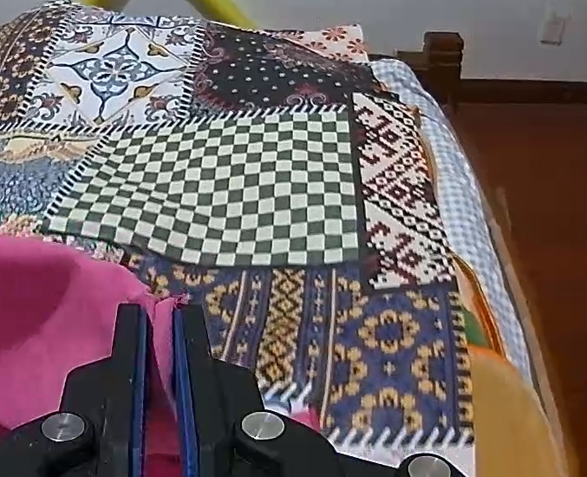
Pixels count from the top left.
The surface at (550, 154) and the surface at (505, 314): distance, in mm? ~1178 millimeters
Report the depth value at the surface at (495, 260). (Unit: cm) ~56.5 centimeters
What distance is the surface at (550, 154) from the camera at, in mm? ~1493 millimeters
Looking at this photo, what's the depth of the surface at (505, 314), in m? ~0.514 meters
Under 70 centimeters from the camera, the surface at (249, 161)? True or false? True
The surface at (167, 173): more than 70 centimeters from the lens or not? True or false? False
